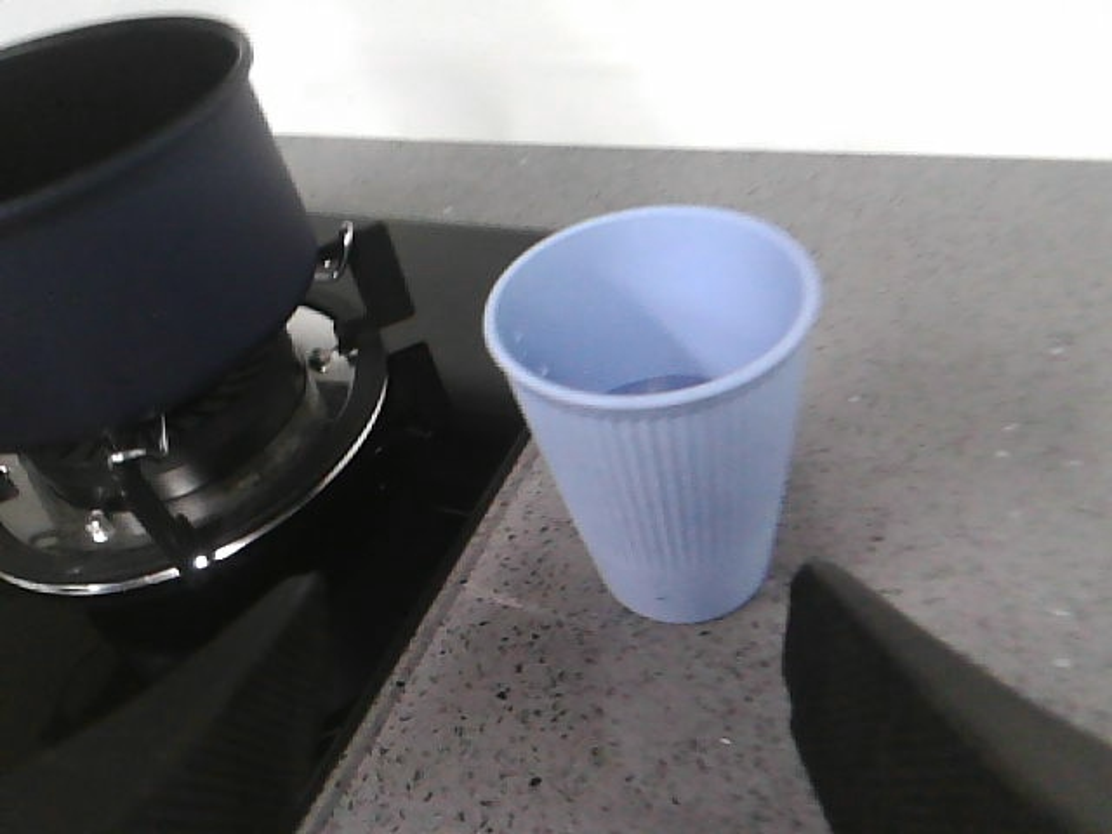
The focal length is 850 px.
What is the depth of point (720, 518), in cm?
21.8
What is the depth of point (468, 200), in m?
0.479
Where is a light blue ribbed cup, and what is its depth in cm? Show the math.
Position in the image: (647, 330)
Edge pixels: (601, 575), (672, 205)
Size in pixels = √((672 - 601)² + (575 - 205)²) = 377 px
Actual size ≈ 11.2 cm
Distance = focal length · actual size / size in pixels = 850 · 11.2 / 377 = 25.3 cm
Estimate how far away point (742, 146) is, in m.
0.468
